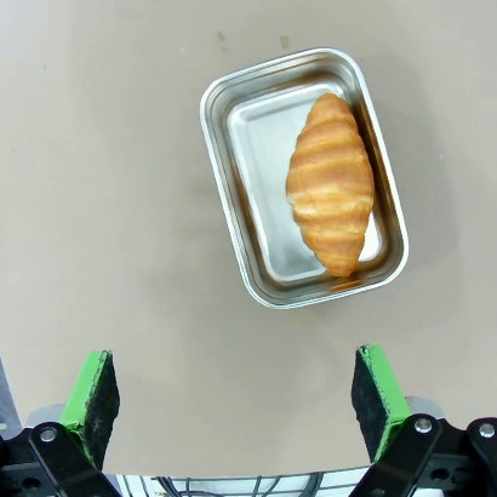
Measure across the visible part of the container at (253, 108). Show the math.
Physical span ≈ 12.8 cm
Opposite edges: (222, 200), (387, 157)
Apparent span = √((387 - 222)² + (200 - 157)²) = 171 px
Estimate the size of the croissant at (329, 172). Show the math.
Physical span ≈ 14.7 cm
Opposite edges: (329, 93), (329, 273)
Apparent span = 273 - 93 = 180 px
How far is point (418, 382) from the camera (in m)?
0.362
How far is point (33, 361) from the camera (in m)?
0.454
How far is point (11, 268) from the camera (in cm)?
45.0
